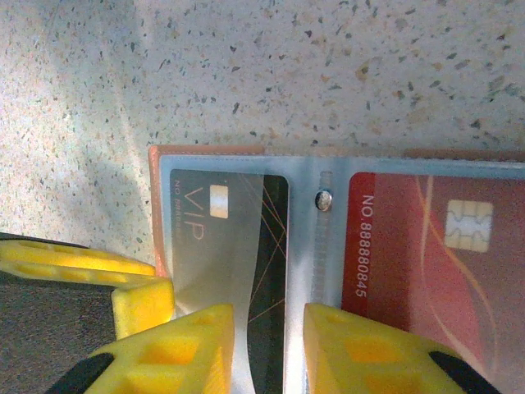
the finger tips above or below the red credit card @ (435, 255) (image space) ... Below.
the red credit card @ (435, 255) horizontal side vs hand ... Right.
